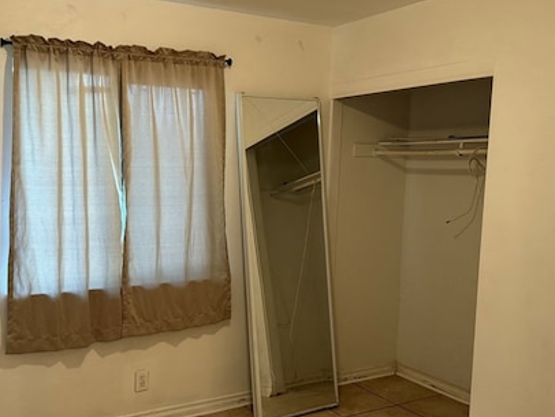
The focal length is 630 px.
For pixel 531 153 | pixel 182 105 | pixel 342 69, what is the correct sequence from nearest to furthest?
pixel 531 153 → pixel 182 105 → pixel 342 69

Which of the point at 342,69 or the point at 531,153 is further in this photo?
the point at 342,69

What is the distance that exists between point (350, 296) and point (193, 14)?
2024 mm

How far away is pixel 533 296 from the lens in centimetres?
280

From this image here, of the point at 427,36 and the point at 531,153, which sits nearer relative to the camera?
the point at 531,153

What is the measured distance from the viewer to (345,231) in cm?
410

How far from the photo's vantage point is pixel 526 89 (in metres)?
2.82

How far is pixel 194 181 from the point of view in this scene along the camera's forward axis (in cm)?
338

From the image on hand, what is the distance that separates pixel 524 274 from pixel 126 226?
190 centimetres

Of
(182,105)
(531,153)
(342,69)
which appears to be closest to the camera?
(531,153)

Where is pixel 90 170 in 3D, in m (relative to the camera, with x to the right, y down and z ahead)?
(-0.92, -0.19, 3.06)

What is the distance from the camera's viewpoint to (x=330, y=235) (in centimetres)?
399

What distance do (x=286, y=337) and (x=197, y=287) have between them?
0.68m

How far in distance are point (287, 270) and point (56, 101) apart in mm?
1646

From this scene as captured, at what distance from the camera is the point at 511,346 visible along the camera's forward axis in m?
2.89

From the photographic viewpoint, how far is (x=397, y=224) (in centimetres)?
438

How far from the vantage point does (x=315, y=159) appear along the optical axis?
387cm

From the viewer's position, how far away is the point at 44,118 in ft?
9.58

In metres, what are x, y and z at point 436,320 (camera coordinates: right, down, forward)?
(1.06, 0.75, 4.21)

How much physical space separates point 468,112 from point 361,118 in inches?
25.5

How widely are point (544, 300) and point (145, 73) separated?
7.10 feet

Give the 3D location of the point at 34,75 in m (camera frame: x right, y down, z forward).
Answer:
(-1.13, -0.61, 2.89)
